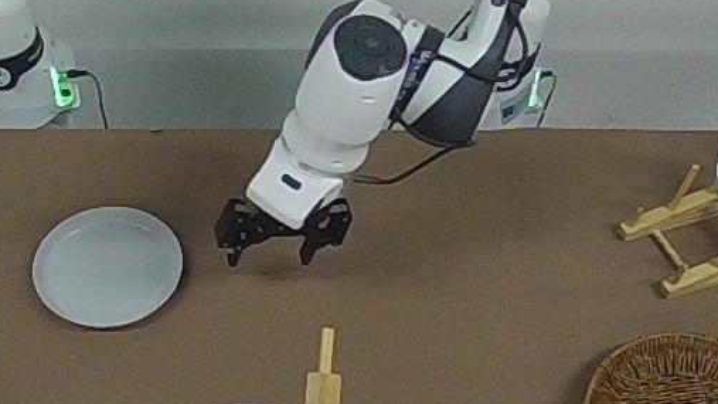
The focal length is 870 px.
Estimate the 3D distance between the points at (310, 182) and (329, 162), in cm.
2.8
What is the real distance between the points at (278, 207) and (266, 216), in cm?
10.5
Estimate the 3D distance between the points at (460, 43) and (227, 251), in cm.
34.5
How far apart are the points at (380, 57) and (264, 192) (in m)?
0.171
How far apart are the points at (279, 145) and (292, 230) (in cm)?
14.3
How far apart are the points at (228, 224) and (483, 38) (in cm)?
32.5
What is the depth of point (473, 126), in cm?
85.3
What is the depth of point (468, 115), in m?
0.839
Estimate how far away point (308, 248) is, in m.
1.035
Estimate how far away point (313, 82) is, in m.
0.786
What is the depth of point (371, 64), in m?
0.757
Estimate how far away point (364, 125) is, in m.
0.795
